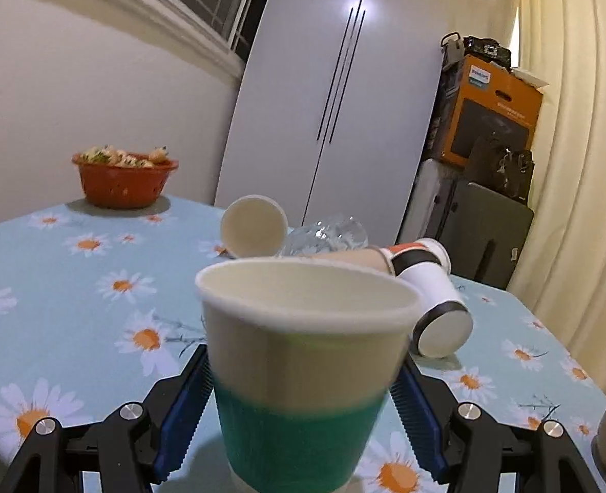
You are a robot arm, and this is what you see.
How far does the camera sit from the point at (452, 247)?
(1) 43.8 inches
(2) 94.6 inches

(1) 43.8 inches

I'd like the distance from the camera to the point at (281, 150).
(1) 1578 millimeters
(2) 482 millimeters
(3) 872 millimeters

(1) 1578 millimeters

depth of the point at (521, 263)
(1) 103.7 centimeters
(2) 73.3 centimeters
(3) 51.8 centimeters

(1) 103.7 centimeters

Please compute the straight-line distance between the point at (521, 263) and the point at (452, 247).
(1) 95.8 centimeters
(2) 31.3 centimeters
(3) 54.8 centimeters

(2) 31.3 centimeters

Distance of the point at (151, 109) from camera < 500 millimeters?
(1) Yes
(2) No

(2) No

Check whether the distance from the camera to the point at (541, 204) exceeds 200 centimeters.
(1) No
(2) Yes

(1) No

